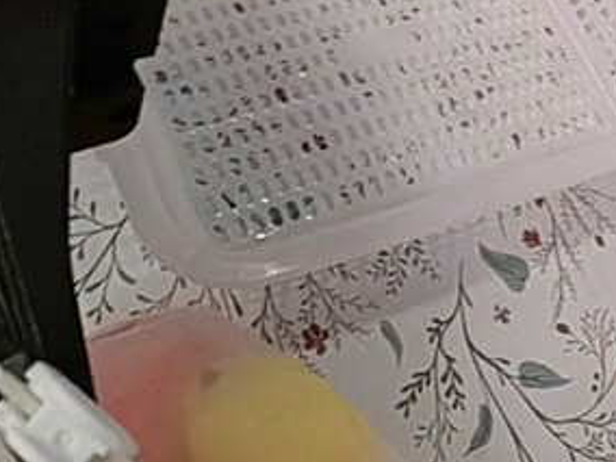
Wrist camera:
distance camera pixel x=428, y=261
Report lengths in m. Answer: 0.382
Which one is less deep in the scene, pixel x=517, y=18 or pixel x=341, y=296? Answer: pixel x=341, y=296
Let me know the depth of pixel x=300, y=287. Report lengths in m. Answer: 0.362
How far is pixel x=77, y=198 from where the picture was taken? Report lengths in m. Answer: 0.354
